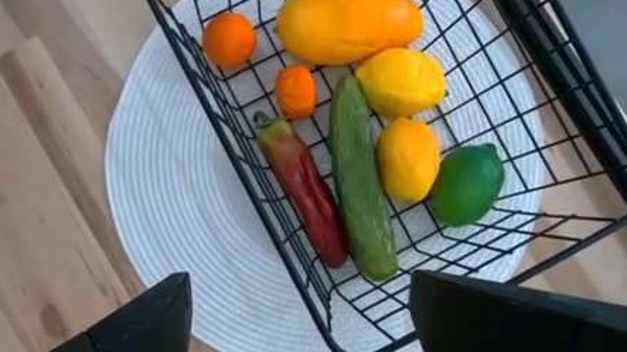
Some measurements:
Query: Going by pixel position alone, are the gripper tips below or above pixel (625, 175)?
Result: below
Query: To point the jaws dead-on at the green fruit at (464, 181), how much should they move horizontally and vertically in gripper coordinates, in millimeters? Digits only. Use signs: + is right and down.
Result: (146, 46)
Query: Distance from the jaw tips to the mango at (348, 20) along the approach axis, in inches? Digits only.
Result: 11.0
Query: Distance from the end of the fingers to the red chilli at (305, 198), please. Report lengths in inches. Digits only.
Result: 9.9
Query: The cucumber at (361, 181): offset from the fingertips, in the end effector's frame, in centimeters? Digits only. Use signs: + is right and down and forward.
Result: (6.6, 4.6, 24.5)
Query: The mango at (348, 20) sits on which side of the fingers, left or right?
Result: right
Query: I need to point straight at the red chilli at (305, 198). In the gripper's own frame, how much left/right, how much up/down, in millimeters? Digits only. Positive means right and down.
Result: (23, 60)
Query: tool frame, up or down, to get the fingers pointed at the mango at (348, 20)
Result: up
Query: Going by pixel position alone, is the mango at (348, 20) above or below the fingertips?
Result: above
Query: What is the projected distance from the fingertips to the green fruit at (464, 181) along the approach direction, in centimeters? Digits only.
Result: 24.2
